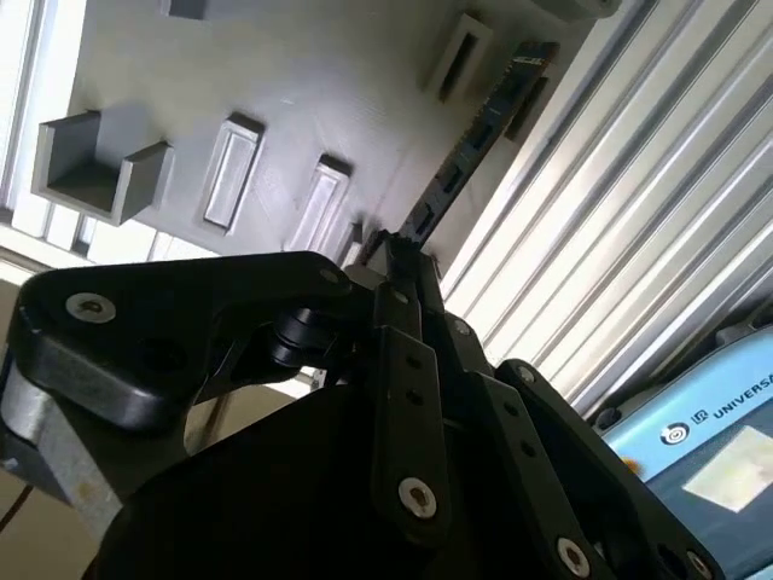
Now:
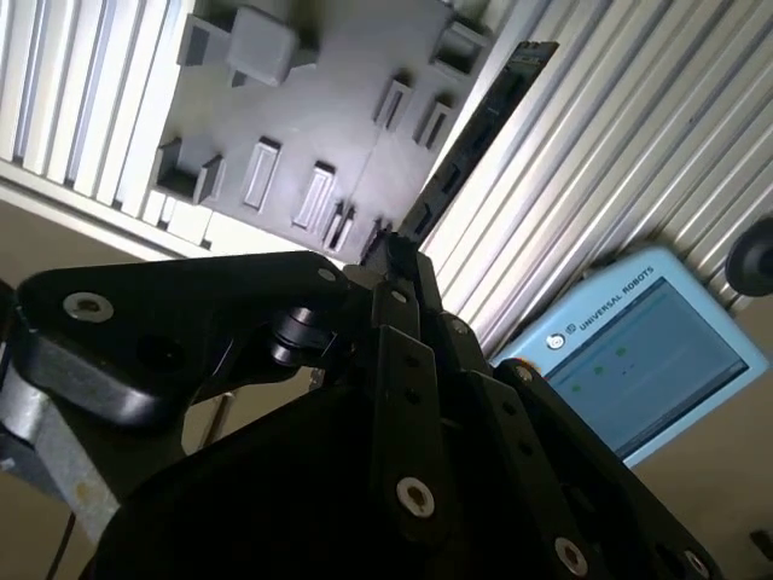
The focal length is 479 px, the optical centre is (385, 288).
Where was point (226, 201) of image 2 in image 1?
[176, 215]
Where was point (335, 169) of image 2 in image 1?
[352, 168]
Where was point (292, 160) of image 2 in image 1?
[283, 151]
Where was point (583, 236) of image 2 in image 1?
[722, 277]
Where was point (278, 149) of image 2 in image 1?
[259, 133]
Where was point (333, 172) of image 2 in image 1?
[350, 172]
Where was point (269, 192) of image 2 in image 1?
[246, 203]
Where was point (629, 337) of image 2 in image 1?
out of view
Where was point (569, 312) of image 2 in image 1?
[700, 393]
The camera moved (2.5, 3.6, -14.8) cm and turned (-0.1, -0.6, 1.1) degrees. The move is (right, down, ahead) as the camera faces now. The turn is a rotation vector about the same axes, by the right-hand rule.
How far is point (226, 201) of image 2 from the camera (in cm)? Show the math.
Same point in image 1: (176, 215)
Lens distortion: small
With the camera's turn undone = (176, 215) rotated by (0.1, 0.6, -1.1) degrees = (181, 218)
Shift in x = 181 - 226 = -45 px
Pixels from centre = 181 - 385 = -204 px
Depth = (focal length × move right - pixels from centre × move ahead) / shift = (479 × 2.5 - (-204) × (-14.8)) / (-45) = (1197.5 - 3019.2) / (-45) = -1821.7 / (-45) = 40.5 cm
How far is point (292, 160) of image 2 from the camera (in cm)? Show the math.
Same point in image 1: (283, 151)
Lens distortion: small
With the camera's turn undone = (283, 151) rotated by (0.1, 0.6, -1.1) degrees = (286, 152)
Shift in y = 152 - 160 = -8 px, too small to triangulate
Depth ≈ 38.5 cm
